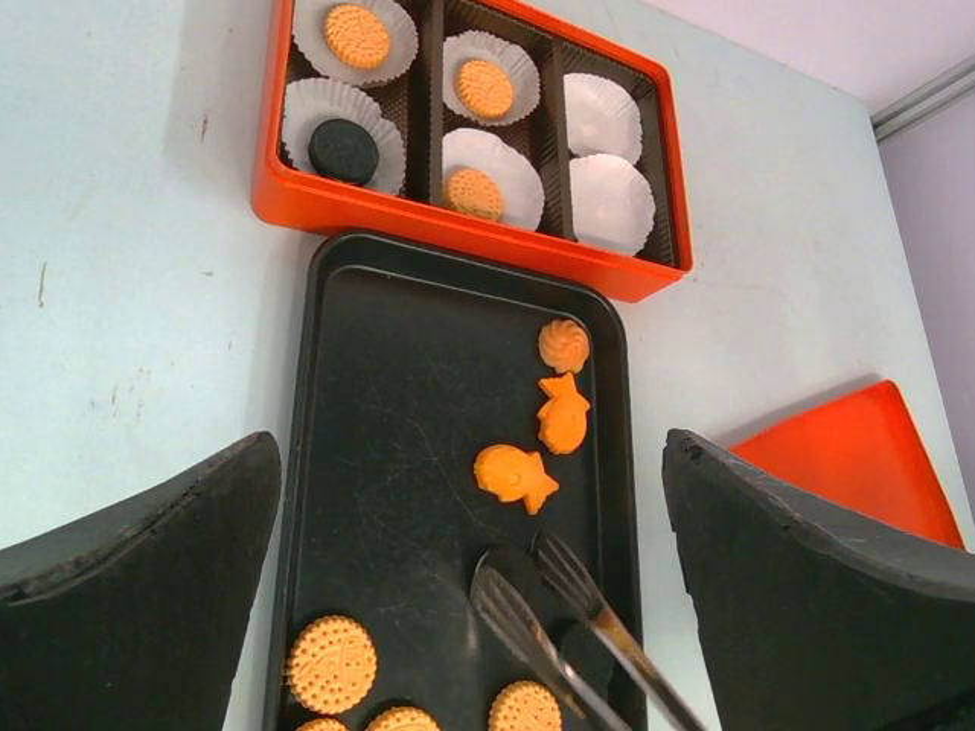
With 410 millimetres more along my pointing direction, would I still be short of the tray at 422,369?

Nope.

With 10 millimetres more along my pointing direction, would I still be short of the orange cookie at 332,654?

Yep.

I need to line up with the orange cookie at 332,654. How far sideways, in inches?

Left 3 inches.

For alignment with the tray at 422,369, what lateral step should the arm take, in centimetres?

Left 3 centimetres.

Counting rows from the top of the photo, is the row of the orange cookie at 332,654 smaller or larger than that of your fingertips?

Larger.

